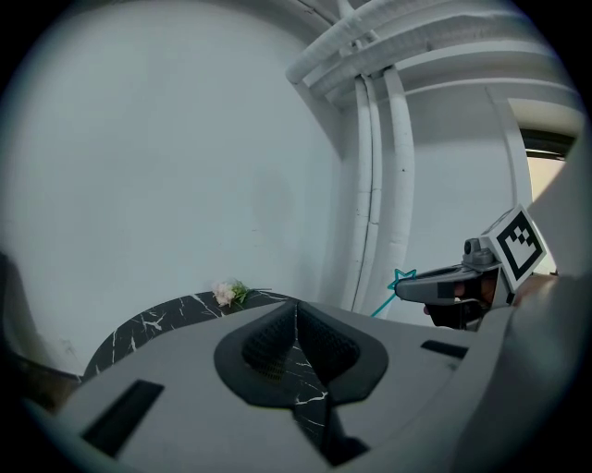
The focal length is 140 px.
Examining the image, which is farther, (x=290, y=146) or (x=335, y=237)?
(x=335, y=237)

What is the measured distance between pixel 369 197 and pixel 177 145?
3.007ft

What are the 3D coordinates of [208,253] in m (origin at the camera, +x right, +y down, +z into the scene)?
(-0.399, 0.085, 0.579)

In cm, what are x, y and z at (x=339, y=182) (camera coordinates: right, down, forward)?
(33.6, -41.0, 102.3)

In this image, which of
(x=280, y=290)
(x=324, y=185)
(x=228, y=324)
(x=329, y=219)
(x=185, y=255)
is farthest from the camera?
(x=329, y=219)

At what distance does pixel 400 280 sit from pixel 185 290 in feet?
2.540

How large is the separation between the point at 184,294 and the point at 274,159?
81.6 centimetres

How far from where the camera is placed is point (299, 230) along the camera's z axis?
33.87 inches

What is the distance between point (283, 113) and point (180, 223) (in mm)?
812

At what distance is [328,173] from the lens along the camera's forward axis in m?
0.947

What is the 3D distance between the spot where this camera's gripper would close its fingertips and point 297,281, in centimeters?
84.1

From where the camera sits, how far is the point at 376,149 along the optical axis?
584 millimetres

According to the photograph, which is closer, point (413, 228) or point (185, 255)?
point (185, 255)

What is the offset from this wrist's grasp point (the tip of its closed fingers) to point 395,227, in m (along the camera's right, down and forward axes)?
(0.427, -0.086, 0.426)

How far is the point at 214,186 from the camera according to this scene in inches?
21.77

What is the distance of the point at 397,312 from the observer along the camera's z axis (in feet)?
2.279

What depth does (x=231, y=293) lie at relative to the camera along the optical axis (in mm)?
523

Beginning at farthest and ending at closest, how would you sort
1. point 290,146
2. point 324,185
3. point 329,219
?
point 329,219 → point 324,185 → point 290,146

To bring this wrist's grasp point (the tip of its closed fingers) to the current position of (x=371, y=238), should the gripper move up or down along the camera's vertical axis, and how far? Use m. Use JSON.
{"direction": "up", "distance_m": 0.035}

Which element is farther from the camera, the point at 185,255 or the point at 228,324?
the point at 185,255

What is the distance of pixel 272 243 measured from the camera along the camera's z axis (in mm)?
765

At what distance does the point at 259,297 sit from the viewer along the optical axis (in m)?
0.614

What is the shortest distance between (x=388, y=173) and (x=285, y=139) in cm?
64.7

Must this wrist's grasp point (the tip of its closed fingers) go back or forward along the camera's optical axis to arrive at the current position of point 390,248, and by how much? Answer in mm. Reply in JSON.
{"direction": "forward", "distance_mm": 445}

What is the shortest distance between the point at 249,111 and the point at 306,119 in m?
0.396

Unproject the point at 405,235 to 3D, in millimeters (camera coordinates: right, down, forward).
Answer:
(475, 0, 515)

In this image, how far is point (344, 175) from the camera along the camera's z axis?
1006mm
